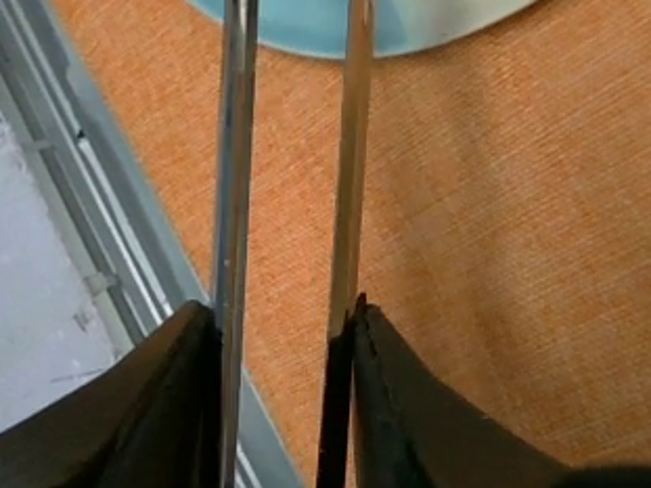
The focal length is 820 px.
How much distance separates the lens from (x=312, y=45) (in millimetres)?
245

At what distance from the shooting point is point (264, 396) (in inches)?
11.25

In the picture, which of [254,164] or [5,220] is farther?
[5,220]

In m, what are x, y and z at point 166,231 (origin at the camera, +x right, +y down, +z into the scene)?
(-0.061, -0.005, 0.315)

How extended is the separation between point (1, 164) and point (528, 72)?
23.0 centimetres

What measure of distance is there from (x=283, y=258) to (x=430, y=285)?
5.2 cm

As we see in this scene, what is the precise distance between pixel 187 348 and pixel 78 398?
0.026 metres

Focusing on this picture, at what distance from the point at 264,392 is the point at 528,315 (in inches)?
3.87

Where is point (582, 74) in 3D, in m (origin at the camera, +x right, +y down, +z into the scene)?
(0.068, -0.045, 0.216)

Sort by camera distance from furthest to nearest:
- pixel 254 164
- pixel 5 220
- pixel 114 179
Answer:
pixel 5 220 → pixel 114 179 → pixel 254 164

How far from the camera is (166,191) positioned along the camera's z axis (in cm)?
29.1

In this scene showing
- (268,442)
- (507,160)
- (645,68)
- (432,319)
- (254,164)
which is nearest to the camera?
(645,68)

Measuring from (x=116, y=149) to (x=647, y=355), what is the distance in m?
0.209

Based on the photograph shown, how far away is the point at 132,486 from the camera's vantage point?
8.7 centimetres

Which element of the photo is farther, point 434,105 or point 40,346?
point 40,346

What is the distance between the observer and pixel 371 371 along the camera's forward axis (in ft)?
0.374

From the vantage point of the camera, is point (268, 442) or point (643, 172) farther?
point (268, 442)

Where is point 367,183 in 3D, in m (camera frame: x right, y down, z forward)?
(0.013, -0.019, 0.253)

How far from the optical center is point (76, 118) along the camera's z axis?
13.03 inches

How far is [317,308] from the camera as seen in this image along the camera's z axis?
0.270 m

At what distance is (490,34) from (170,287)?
0.161 meters

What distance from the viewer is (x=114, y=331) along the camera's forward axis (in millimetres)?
332

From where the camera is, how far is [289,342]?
0.910 feet
